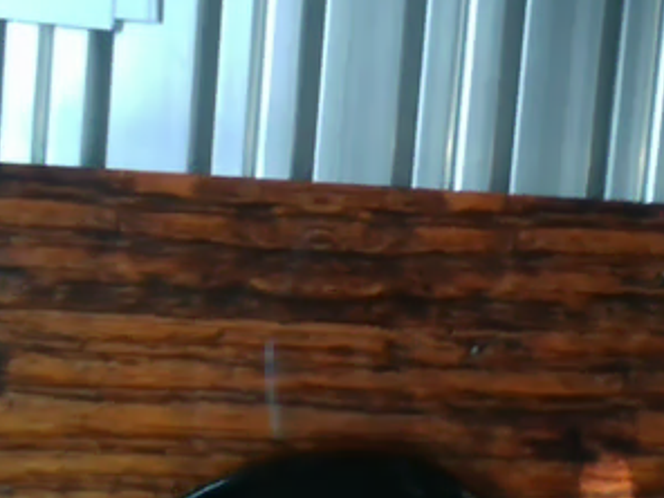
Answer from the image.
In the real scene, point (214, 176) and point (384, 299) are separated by 0.083 metres, point to point.
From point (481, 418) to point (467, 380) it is 0.017 metres.
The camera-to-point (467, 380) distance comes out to 0.407 metres.
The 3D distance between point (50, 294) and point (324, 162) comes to 0.117 metres.
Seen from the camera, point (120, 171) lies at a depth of 0.405 metres.
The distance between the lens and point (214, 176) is 0.405 metres.
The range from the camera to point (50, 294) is 0.407 metres.
